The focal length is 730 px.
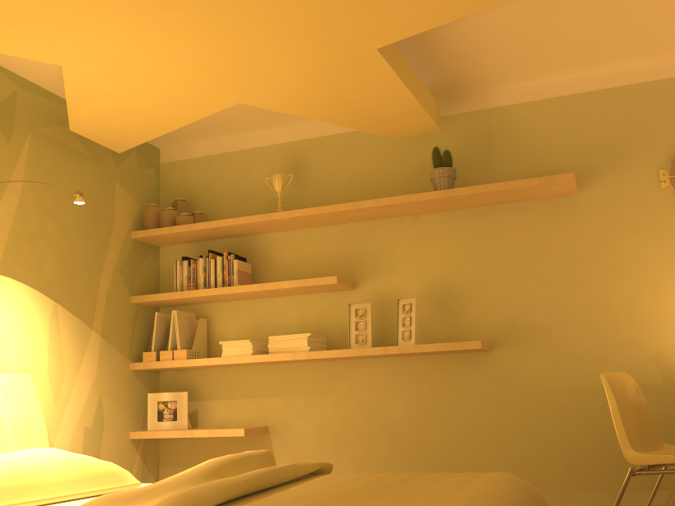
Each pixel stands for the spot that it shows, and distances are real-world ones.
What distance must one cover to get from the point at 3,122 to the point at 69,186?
51cm

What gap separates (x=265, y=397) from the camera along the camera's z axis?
14.2ft

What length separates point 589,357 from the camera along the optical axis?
146 inches

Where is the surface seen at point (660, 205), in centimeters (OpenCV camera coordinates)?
(166, -24, 373)

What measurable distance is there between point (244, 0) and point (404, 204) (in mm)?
1589

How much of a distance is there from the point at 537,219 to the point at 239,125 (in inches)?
74.2

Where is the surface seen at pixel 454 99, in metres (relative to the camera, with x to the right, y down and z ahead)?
(0.68, -0.88, 4.22)

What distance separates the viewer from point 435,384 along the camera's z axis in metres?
3.98

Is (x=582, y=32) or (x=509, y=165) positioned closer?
(x=582, y=32)

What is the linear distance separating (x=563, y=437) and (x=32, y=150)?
3.09m

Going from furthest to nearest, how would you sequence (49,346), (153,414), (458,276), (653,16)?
(153,414)
(458,276)
(49,346)
(653,16)

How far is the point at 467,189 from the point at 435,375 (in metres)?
1.03

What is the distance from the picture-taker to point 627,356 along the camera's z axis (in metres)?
3.66

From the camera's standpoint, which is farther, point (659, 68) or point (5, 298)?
point (659, 68)

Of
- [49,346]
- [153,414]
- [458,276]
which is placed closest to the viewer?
[49,346]

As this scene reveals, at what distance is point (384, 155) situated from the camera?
4317 millimetres

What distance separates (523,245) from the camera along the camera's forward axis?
3935 millimetres

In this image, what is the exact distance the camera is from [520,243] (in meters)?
3.94

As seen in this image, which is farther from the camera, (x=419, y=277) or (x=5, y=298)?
(x=419, y=277)

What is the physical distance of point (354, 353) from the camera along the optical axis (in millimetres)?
3855

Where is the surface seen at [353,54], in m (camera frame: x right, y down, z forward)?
(0.07, -0.84, 3.12)

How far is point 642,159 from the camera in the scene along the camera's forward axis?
380 cm

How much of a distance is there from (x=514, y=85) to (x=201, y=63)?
1.83m
